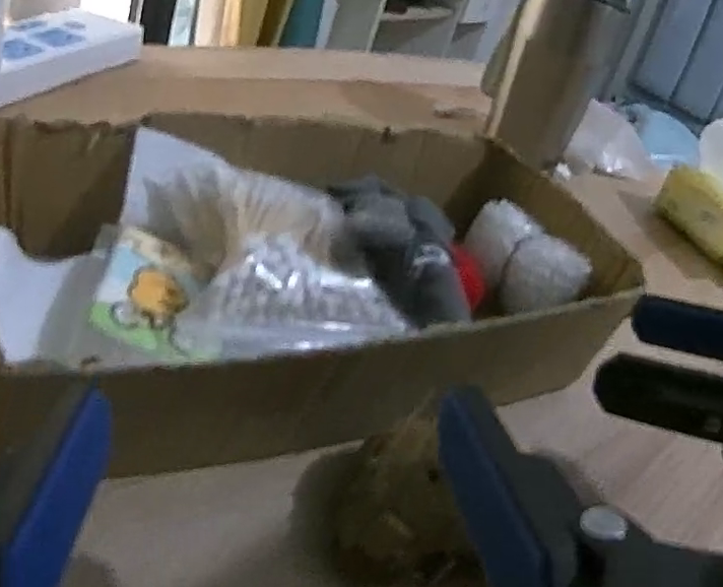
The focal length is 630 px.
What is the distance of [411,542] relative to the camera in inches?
7.34

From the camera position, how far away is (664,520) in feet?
0.813

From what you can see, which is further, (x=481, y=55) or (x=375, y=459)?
(x=481, y=55)

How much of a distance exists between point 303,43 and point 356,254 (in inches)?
44.26

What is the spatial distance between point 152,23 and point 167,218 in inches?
47.45

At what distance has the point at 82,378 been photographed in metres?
0.133

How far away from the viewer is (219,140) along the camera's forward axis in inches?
9.91

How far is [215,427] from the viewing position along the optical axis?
17.7cm

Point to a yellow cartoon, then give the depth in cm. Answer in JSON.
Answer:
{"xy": [147, 296], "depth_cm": 19.2}

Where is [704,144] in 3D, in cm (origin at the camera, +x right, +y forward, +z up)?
(31.4, 48.9, 12.4)

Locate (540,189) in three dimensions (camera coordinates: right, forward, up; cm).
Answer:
(9.5, 31.4, 5.3)

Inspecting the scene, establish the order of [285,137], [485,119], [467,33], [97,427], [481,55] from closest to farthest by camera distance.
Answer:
[97,427]
[285,137]
[485,119]
[467,33]
[481,55]

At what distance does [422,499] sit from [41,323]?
0.132 m

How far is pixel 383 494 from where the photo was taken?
189mm

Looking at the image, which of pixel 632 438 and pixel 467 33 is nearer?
pixel 632 438

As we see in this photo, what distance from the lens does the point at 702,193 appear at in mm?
474

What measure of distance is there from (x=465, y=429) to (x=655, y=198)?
1.733ft

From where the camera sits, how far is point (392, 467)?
7.63 inches
